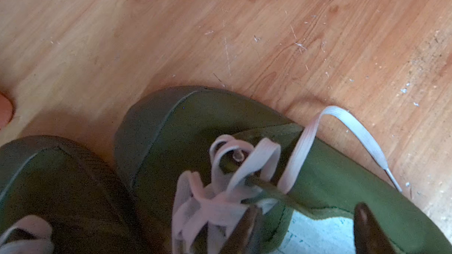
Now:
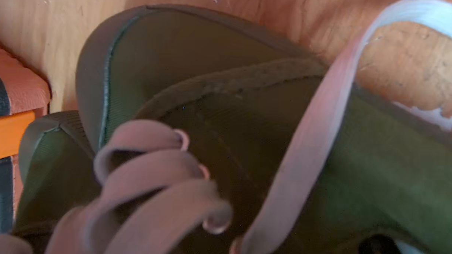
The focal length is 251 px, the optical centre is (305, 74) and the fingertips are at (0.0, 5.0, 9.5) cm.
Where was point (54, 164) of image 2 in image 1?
[48, 175]
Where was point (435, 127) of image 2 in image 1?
[347, 156]
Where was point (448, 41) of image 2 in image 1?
[343, 129]
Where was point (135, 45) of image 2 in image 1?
[197, 105]
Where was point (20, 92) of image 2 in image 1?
out of view
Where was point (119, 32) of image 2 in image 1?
[183, 97]
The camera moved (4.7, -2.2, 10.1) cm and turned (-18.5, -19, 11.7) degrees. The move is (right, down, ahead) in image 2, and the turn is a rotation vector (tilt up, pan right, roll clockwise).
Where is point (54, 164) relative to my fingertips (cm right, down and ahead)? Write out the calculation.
Match in image 1: (48, 175)
Lens distortion: small
Corrected for the turn = (48, 175) rotated by (18.5, 19, -11.7) degrees = (201, 107)
Shift in x = 201 - 54 = 147 px
Pixels from centre = 201 - 305 = -104 px
Depth = (focal length * move right - pixels from centre * move ahead) / shift = (251 * 4.7 - (-104) * 10.1) / 147 = (1179.7 - (-1050.4)) / 147 = 2230.1 / 147 = 15.2 cm
Right of the camera: about -15.3 cm
Down from the camera: about 5.1 cm
Offset = (right, down, depth) - fingertips = (-15.3, 5.1, 15.2) - (0.0, 5.0, 9.5) = (-15.3, 0.1, 5.7) cm
Between the fingers? no
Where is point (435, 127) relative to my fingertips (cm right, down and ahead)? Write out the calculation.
Match in image 1: (347, 156)
Lens distortion: small, but non-square pixels can throw off triangulation
Depth: about 9.4 cm
Right of the camera: about 4.9 cm
Down from the camera: about 1.8 cm
Offset = (right, down, depth) - fingertips = (4.9, 1.8, 9.4) - (0.0, 5.0, 9.5) = (4.9, -3.2, -0.1) cm
Between the fingers? no
